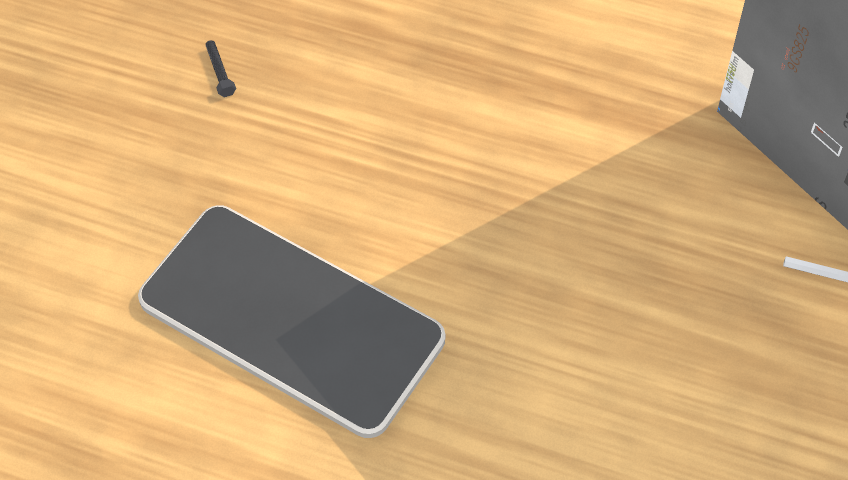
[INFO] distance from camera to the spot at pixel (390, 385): 76.5 cm
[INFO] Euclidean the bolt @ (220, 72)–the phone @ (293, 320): 17.0 cm
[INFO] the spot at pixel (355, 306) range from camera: 78.9 cm
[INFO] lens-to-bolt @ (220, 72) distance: 87.2 cm
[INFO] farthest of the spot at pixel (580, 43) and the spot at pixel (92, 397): the spot at pixel (580, 43)
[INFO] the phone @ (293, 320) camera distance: 78.5 cm
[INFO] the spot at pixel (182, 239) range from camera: 81.2 cm
